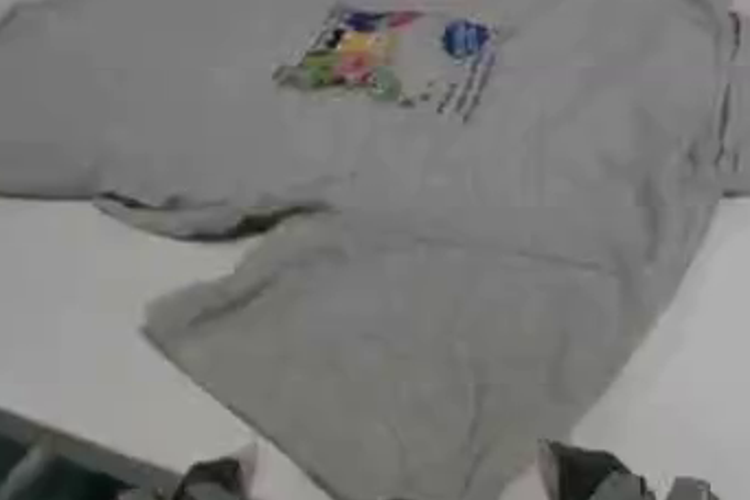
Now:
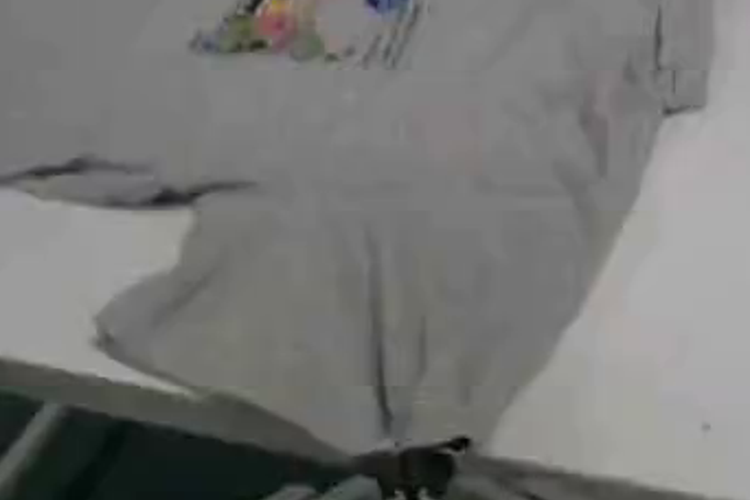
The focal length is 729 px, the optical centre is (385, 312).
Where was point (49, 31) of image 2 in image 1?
[134, 51]
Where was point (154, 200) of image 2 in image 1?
[225, 233]
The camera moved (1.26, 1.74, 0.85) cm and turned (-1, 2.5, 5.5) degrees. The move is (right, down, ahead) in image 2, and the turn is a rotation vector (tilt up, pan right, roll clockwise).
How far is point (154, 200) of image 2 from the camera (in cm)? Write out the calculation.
Same point in image 1: (225, 233)
Lens distortion: small
Corrected for the turn = (225, 233) rotated by (1, -2.5, -5.5) degrees = (183, 237)
Parallax in y = 237 - 200 = 37 px
Pixels from centre = 237 - 312 = -75 px
Depth = (focal length × move down - pixels from centre × move ahead) / parallax = (729 × 1.74 - (-75) × 0.85) / 37 = (1268.46 - (-63.75)) / 37 = 1332.21 / 37 = 36.0 cm
